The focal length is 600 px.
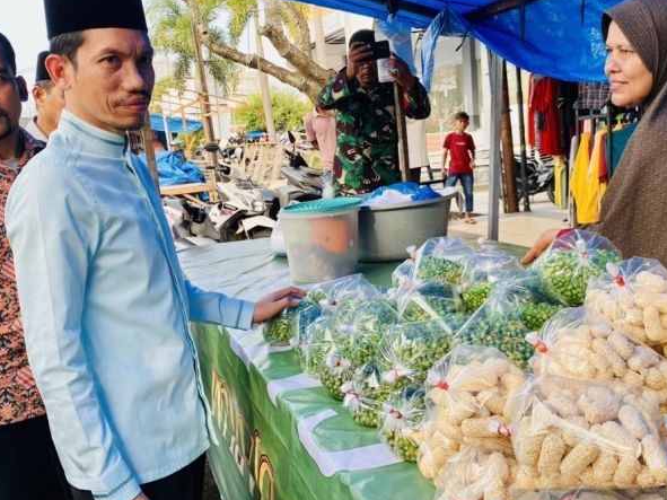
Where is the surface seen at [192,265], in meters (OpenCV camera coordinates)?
(-0.86, 0.10, 3.74)

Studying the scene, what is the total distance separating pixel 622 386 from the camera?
36.4 inches

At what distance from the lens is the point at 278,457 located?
1621 mm

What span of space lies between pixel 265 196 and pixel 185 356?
6.55 metres

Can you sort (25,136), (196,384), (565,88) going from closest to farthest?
1. (196,384)
2. (25,136)
3. (565,88)

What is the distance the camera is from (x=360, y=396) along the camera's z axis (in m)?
1.40

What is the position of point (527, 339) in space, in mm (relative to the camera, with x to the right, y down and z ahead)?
(377, 173, 1133)

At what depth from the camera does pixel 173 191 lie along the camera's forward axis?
27.3ft

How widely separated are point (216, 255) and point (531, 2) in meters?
2.55

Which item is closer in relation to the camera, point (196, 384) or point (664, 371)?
point (664, 371)

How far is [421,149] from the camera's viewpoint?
9.33 m

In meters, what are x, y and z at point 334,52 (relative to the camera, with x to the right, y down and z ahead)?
(0.08, -9.10, 27.89)

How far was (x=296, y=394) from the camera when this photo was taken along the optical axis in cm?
156

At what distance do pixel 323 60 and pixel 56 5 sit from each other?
23830mm

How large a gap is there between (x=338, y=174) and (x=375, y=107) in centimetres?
47

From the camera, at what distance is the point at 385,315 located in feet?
5.42

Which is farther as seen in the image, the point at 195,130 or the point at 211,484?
the point at 195,130

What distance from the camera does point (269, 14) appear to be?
14519mm

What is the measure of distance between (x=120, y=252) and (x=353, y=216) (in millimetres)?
1288

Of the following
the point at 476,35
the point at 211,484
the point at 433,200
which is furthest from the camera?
the point at 476,35

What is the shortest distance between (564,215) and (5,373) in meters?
8.40

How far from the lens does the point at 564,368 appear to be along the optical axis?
1007mm
